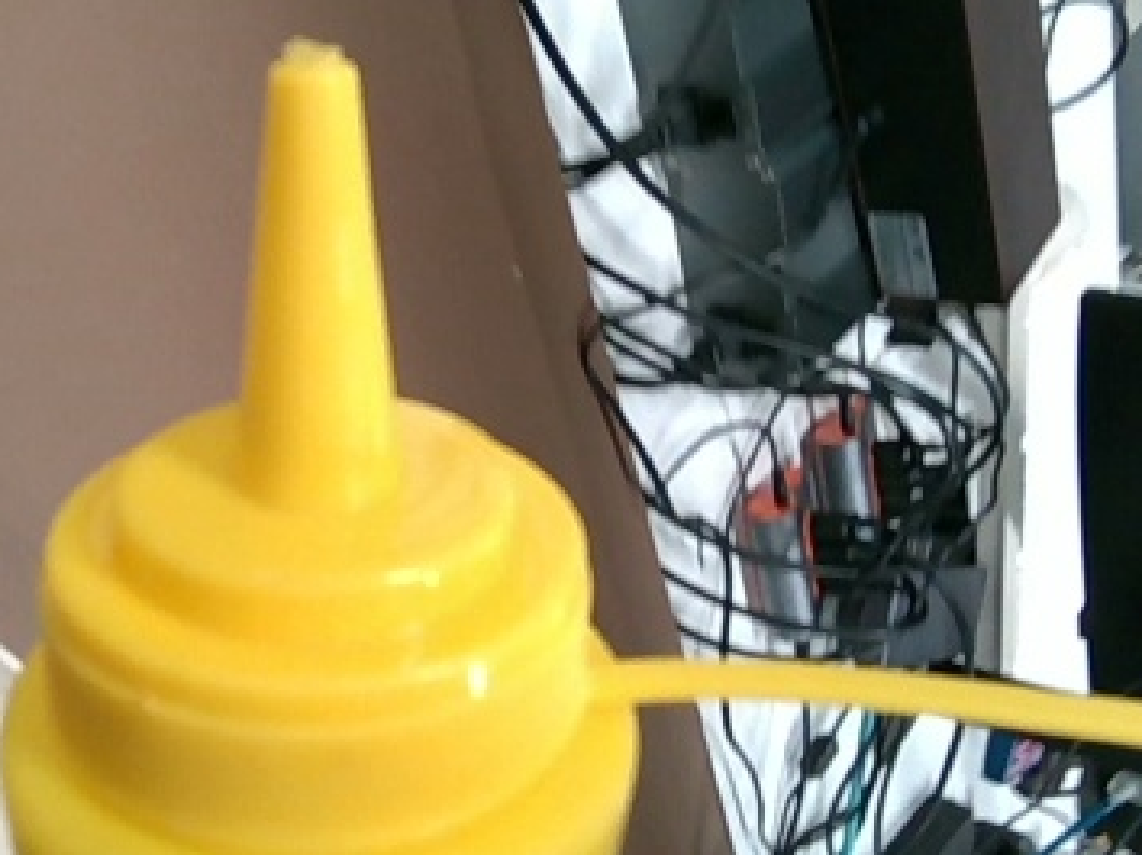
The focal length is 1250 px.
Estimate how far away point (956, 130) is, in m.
0.573
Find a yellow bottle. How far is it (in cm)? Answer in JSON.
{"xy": [317, 763], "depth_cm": 7.7}
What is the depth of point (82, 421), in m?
0.398
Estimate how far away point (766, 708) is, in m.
0.766
